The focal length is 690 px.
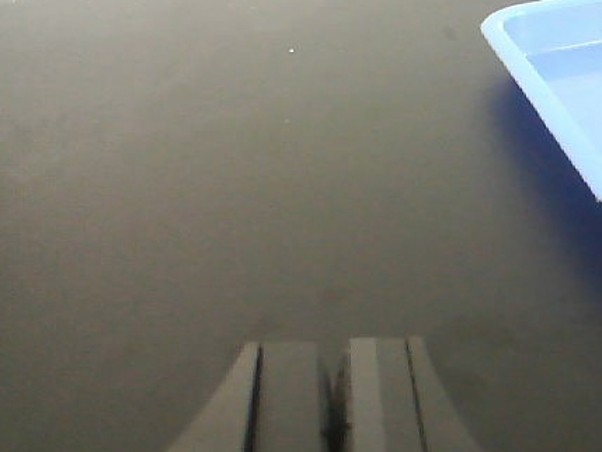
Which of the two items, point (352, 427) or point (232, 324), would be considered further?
point (232, 324)

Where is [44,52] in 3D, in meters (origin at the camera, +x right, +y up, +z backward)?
(-0.227, 0.154, -0.624)

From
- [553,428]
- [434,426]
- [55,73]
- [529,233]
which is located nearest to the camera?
[434,426]

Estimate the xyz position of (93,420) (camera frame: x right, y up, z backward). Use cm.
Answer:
(-8.2, -7.7, -28.0)

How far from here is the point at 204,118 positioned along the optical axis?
477 mm

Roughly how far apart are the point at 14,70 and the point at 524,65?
0.424m

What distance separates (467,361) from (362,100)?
23.7 centimetres

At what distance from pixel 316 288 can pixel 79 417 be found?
11.3 centimetres

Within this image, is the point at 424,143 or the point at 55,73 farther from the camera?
the point at 55,73

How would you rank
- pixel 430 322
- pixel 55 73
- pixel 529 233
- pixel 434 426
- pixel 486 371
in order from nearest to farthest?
1. pixel 434 426
2. pixel 486 371
3. pixel 430 322
4. pixel 529 233
5. pixel 55 73

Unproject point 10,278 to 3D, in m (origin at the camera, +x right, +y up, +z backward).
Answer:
(-0.148, -0.027, -0.363)

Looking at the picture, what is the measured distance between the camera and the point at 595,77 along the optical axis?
0.431 m

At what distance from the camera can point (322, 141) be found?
427 mm

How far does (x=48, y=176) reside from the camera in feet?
1.455

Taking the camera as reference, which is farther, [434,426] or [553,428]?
[553,428]

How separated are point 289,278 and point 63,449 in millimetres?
119

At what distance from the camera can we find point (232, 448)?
8.5cm

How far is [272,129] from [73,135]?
0.470ft

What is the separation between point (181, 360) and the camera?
29.8 cm

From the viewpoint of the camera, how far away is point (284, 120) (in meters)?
0.457

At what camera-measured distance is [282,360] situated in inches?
4.15

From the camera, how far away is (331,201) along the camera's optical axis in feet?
1.224

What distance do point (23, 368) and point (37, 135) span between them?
0.232 metres
